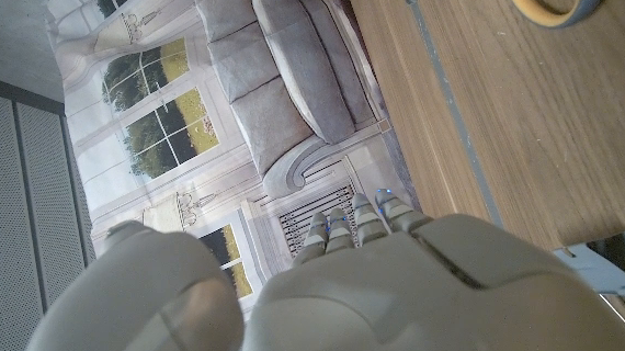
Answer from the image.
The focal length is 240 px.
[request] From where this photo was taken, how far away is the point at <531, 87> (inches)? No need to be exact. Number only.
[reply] 8
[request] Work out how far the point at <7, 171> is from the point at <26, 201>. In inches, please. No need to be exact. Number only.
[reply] 6
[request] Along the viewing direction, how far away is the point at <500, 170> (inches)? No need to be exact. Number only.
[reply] 10
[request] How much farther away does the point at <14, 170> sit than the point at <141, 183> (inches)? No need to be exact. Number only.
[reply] 17
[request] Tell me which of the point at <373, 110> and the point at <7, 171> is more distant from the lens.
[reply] point at <7, 171>
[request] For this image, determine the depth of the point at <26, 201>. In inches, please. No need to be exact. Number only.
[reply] 43
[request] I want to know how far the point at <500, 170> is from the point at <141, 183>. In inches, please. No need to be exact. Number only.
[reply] 31
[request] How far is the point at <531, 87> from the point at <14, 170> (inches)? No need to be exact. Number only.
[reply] 73
